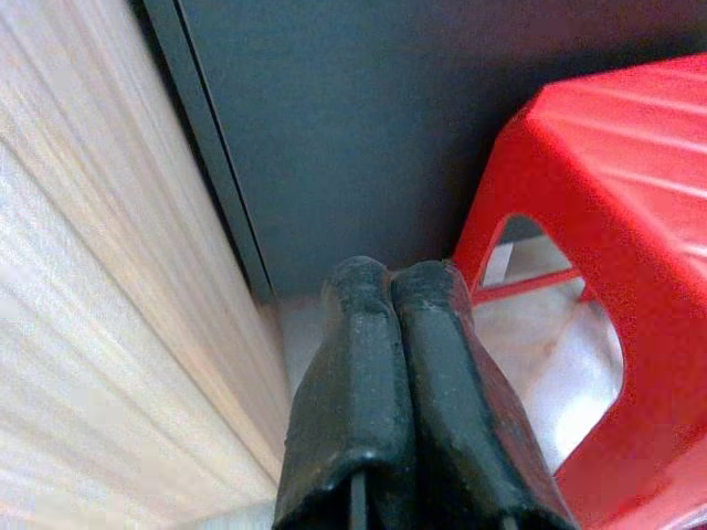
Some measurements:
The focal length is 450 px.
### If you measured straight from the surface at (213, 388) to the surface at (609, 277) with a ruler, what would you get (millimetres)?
around 256 millimetres

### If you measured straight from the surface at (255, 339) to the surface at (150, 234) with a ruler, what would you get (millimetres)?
around 236 millimetres

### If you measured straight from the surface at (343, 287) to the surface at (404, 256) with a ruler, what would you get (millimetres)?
around 436 millimetres

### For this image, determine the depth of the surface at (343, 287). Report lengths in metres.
around 0.081 metres

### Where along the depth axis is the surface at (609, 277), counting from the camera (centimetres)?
around 27.6 centimetres

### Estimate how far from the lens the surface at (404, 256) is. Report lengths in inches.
around 20.2 inches

